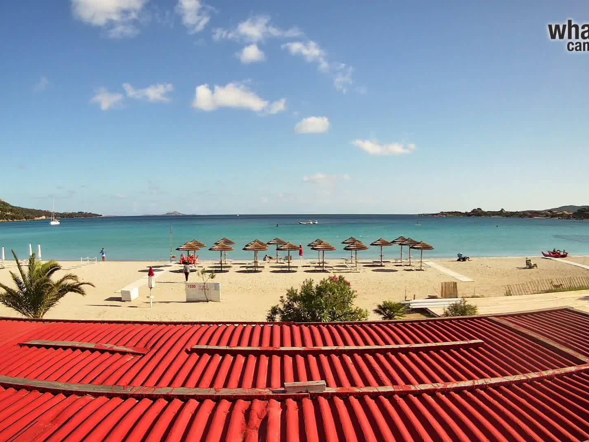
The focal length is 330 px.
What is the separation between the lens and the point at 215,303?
14.6m

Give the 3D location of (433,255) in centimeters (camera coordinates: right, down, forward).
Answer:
(1485, 380, 3756)

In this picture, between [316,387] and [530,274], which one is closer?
[316,387]

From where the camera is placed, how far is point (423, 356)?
15.5ft

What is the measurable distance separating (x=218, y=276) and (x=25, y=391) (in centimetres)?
1868

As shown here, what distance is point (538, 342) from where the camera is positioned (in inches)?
210

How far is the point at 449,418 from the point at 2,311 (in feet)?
55.5

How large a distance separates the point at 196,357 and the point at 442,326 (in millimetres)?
4352

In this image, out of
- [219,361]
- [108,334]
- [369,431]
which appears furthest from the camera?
[108,334]

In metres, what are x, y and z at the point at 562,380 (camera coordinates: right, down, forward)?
(3.10, 1.87, 4.17)

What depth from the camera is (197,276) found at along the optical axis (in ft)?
71.3

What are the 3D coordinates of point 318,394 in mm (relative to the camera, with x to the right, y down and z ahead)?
(233, 1803, 3453)

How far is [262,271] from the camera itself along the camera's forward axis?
24073 mm

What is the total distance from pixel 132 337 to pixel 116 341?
0.84ft

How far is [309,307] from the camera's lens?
371 inches

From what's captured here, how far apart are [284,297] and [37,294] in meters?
9.99

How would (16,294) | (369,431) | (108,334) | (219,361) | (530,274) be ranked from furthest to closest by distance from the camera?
(530,274) > (16,294) > (108,334) > (219,361) > (369,431)

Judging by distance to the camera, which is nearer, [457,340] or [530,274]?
[457,340]

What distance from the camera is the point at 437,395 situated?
12.0 feet

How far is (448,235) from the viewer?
62.9m

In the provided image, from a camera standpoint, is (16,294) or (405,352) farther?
(16,294)

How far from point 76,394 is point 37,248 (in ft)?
143

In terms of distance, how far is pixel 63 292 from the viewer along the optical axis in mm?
10762
